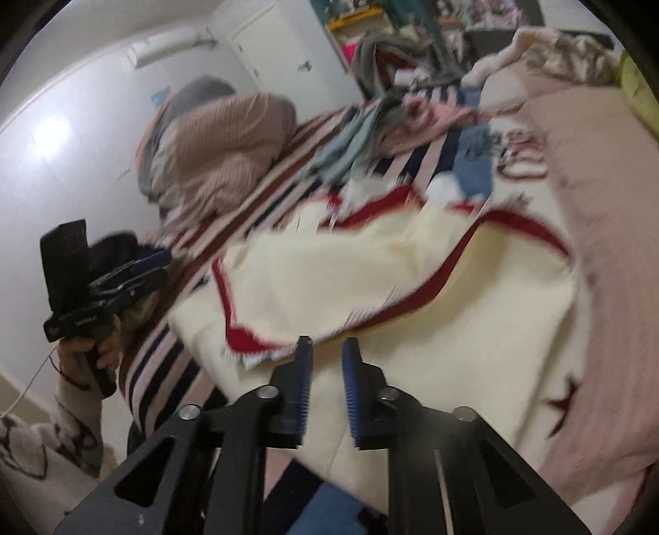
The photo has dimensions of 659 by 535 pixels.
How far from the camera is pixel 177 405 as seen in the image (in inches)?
9.76

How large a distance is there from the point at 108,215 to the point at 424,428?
2561 millimetres

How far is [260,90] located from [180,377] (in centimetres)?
383.7

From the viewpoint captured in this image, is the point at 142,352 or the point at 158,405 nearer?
the point at 158,405

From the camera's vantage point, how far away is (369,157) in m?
0.46

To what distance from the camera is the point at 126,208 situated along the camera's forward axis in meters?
1.75

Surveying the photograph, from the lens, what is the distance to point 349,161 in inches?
17.99

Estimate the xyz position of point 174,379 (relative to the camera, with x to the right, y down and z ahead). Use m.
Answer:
(-0.201, 0.136, 0.282)

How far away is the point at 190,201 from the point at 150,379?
0.54 m

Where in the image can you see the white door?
[284, 54]

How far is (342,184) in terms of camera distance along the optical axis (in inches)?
18.18

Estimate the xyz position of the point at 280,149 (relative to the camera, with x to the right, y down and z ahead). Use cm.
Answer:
(-14.3, -43.7, 76.5)

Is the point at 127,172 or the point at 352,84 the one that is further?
the point at 352,84

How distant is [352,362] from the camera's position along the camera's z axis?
0.334ft

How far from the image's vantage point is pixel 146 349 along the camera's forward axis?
361 millimetres

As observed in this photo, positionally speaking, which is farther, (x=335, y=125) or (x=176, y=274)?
(x=335, y=125)

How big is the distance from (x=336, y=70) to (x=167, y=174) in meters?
2.73

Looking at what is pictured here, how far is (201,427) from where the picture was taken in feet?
0.20
